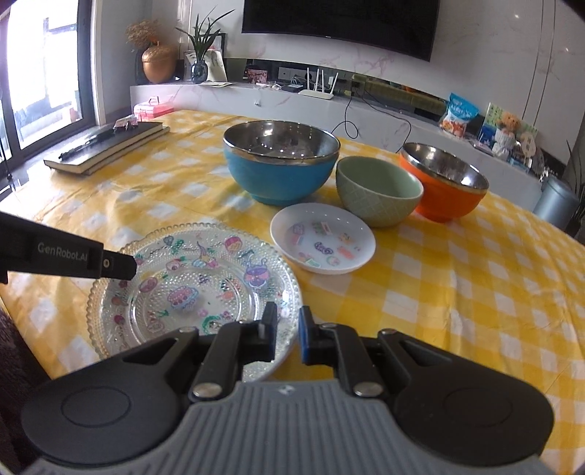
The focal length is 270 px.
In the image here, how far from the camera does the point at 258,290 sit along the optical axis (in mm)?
181

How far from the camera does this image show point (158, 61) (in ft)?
5.256

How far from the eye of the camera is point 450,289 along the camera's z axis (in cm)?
22.3

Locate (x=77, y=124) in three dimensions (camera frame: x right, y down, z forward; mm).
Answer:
(-1893, -1094, 1727)

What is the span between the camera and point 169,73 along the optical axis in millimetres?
1743

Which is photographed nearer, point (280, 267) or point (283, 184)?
point (280, 267)

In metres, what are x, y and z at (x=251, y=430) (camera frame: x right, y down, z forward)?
(-0.007, 0.035, 0.043)

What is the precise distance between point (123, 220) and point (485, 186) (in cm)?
42.7

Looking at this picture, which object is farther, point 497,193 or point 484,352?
point 497,193

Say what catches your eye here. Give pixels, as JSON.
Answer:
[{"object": "glass plate", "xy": [190, 292]}]

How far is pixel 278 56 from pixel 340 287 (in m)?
1.846

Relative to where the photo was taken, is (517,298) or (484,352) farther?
(517,298)

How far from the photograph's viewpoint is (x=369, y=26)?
112.4cm

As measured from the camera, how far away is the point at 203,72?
1.614m

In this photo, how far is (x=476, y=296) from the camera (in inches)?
8.75

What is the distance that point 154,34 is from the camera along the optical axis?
1.536 m

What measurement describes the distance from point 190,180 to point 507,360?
15.64 inches

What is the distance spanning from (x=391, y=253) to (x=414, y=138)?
1.323 metres
